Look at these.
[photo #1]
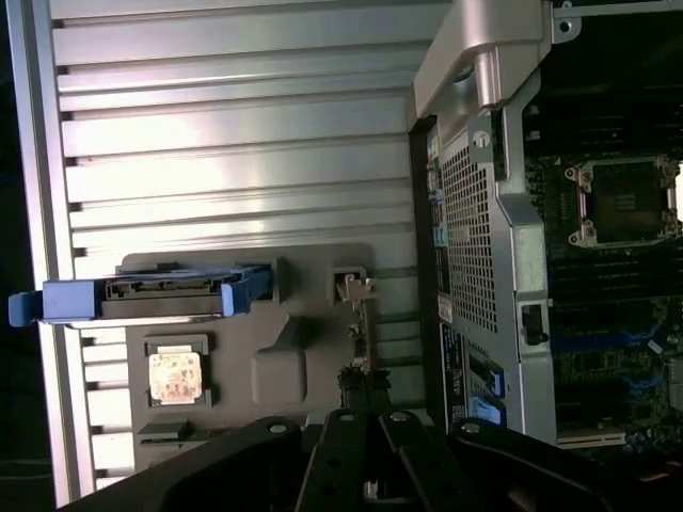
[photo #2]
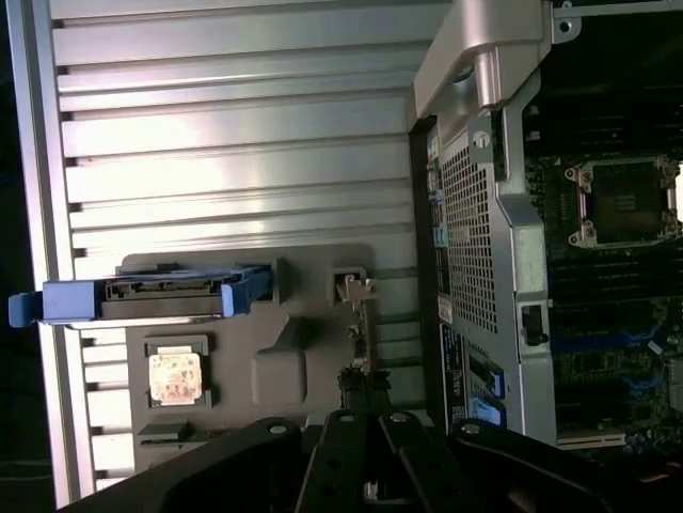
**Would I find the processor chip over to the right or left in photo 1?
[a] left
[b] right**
a

